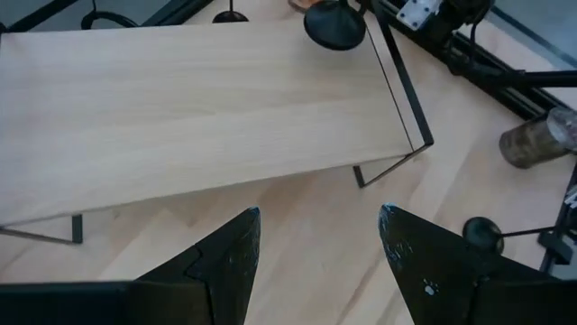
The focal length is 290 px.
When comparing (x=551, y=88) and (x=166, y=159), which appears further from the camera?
(x=551, y=88)

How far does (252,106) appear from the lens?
1.025 feet

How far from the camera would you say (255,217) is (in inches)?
3.85

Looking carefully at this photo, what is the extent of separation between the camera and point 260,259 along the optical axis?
401 mm

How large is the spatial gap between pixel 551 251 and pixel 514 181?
122 mm

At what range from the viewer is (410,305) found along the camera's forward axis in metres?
0.086

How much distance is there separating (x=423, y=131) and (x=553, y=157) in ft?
1.115

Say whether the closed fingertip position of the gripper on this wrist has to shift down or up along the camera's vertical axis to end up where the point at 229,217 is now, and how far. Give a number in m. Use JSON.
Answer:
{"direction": "down", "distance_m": 0.054}

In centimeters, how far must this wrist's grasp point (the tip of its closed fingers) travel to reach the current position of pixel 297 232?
32.1

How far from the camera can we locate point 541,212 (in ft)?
1.634

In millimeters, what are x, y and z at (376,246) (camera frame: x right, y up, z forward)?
(127, -121, 433)

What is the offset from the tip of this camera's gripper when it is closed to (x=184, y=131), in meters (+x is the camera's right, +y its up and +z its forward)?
(-0.116, 0.053, 0.182)

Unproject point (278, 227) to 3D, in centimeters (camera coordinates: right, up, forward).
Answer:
(-1.8, -9.0, 41.9)

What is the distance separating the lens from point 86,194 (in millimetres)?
256

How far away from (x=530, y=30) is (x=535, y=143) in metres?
2.087

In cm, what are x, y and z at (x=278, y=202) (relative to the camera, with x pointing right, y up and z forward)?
(-1.9, -5.5, 43.1)

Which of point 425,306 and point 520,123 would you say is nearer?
point 425,306

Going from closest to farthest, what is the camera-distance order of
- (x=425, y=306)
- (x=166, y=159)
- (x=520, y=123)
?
1. (x=425, y=306)
2. (x=166, y=159)
3. (x=520, y=123)

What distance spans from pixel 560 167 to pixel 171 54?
0.679m

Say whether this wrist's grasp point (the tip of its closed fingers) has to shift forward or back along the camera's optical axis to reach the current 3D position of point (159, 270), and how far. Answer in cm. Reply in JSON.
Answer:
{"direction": "back", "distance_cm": 4.6}

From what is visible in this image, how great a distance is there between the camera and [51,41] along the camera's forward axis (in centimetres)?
29.8

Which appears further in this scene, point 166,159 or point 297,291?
point 297,291

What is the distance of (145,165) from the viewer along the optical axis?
10.78 inches

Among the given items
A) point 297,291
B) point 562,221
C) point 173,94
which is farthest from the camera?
point 562,221

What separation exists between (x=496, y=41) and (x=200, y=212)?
67.6 centimetres

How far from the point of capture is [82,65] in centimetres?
29.5

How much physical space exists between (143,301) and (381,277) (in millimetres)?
433
